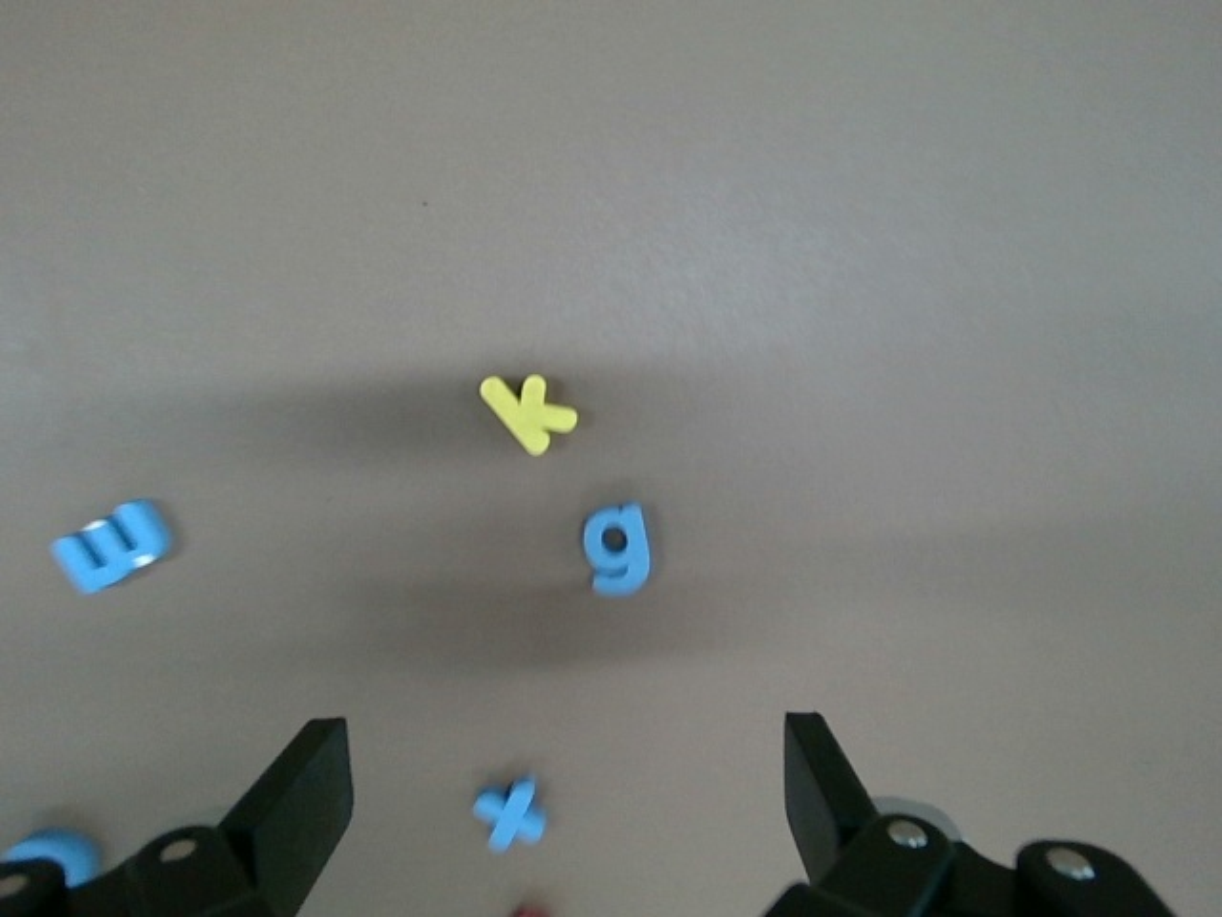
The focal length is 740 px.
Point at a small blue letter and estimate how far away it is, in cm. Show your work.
Pixel: (621, 564)
Edges: (609, 507), (625, 595)
Size in pixels = sqrt((625 - 609)^2 + (595 - 507)^2) = 89 px
True size ≈ 3.5 cm
Distance = focal length * true size / size in pixels = 740 * 3.5 / 89 = 29.1 cm
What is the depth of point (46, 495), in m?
0.280
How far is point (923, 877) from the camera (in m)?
0.095
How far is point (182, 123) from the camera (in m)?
0.259
